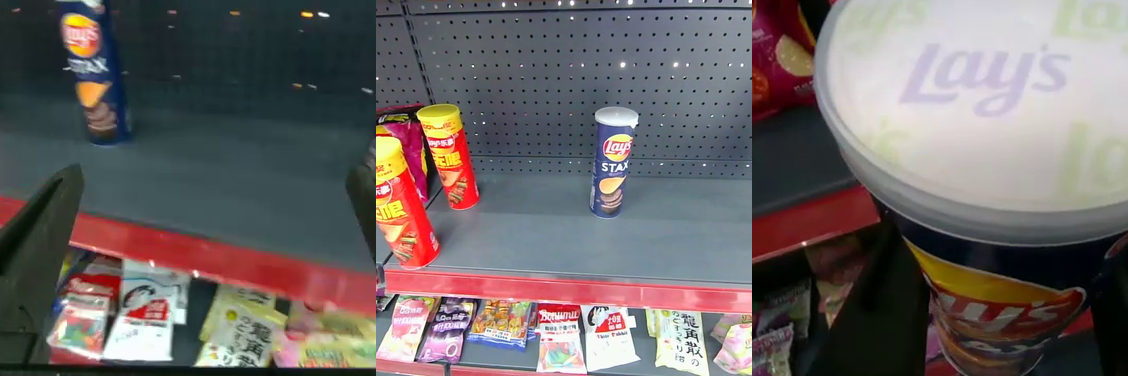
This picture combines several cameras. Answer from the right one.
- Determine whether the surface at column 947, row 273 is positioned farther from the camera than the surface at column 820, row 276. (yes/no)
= No.
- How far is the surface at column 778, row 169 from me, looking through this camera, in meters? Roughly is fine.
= 0.44
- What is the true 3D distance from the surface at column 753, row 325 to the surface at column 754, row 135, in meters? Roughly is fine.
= 0.46
